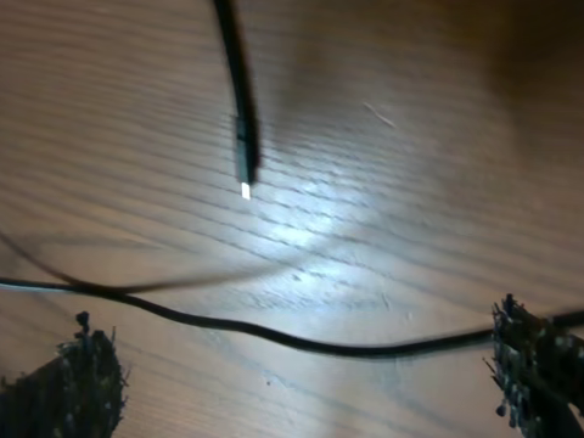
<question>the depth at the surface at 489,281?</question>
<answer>15.8cm</answer>
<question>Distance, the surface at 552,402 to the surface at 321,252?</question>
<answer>10.8cm</answer>
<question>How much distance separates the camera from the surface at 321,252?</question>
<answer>16.9cm</answer>
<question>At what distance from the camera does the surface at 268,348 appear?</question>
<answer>19.9cm</answer>
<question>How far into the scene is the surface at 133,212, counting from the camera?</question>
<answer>18.1cm</answer>
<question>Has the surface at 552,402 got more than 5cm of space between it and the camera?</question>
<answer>yes</answer>
